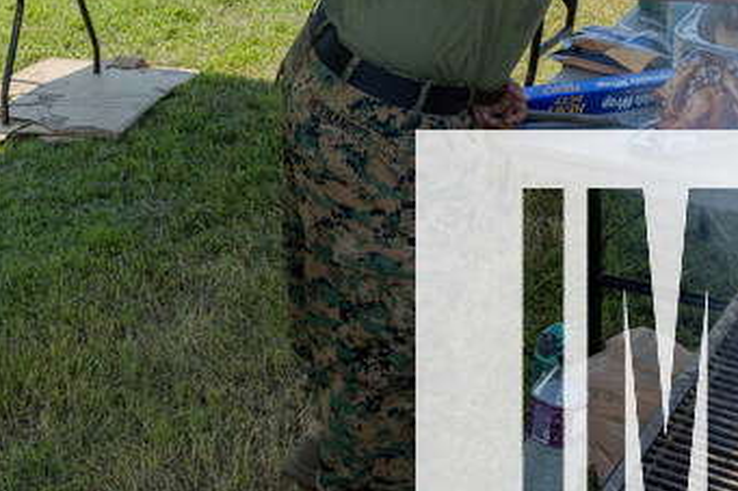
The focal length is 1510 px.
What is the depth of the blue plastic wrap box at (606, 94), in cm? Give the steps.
Edge pixels: (523, 92), (671, 75)
True size ≈ 34.6 cm
Size in the image = √((671 − 523)² + (92 − 75)²) = 149 px
Depth = focal length × true size / size in the image = 1510 × 34.6 / 149 = 350.6 cm
